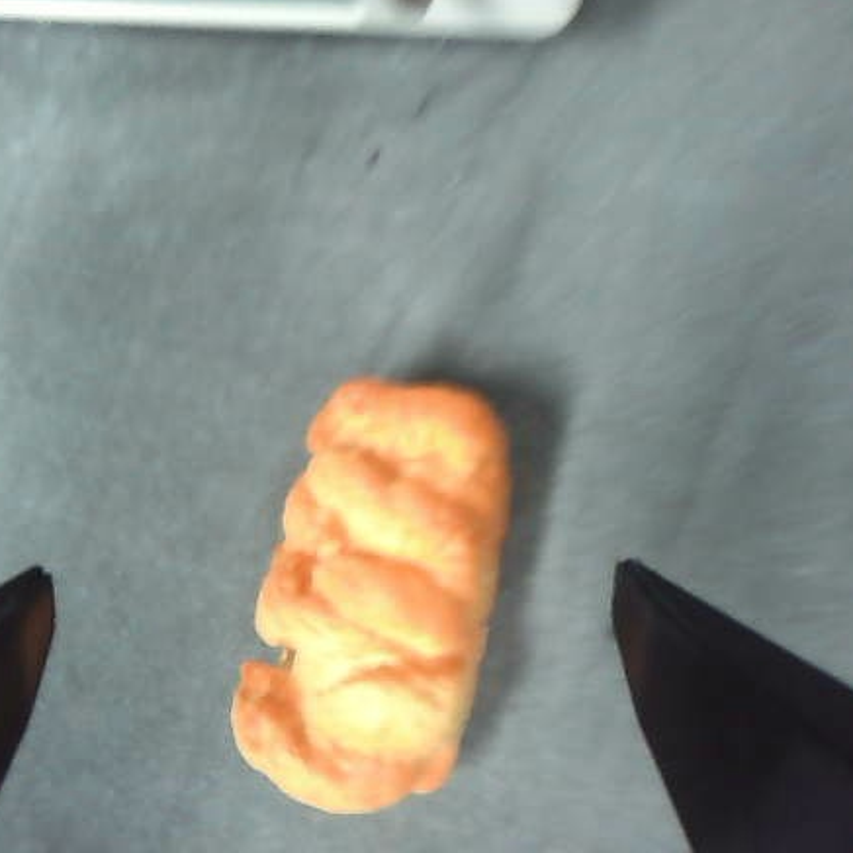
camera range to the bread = 206 millimetres
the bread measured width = 56 millimetres
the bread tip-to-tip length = 105 millimetres
